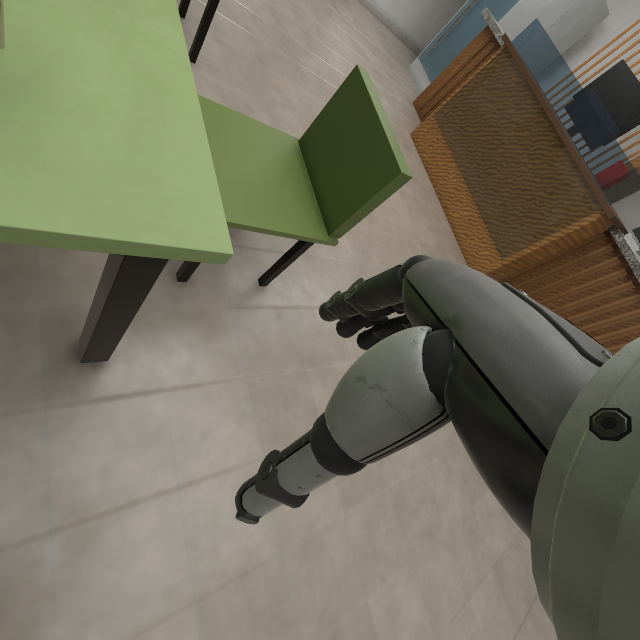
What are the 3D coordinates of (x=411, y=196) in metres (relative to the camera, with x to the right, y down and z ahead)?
(0.830, -1.120, 3.019)

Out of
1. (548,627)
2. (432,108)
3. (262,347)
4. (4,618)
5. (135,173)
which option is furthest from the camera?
(432,108)

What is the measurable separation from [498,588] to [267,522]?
1441mm

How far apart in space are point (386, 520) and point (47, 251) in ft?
5.32

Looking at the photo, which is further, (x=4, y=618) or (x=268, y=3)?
(x=268, y=3)

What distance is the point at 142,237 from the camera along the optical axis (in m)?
0.44

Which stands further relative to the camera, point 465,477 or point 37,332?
point 465,477

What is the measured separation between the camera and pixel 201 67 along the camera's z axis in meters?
1.85

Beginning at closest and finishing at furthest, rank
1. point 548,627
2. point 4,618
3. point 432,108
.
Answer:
point 4,618 → point 548,627 → point 432,108

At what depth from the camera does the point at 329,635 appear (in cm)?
111.4

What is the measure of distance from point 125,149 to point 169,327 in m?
0.79

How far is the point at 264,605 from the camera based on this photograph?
1.03m

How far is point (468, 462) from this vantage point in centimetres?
199.0

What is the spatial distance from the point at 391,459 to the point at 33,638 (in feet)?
4.29

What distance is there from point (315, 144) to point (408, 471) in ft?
5.02

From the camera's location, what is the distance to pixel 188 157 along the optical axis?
1.795 ft

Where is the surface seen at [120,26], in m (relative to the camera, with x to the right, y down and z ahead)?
(-0.338, -0.498, 0.565)

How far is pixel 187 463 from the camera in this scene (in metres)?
1.05

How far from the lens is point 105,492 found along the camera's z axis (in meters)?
0.90

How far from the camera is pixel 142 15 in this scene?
609 mm

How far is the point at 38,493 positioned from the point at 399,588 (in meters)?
1.33

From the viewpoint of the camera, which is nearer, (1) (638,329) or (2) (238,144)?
(2) (238,144)

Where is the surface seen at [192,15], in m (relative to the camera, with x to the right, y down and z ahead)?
(-0.759, -1.812, 1.981)
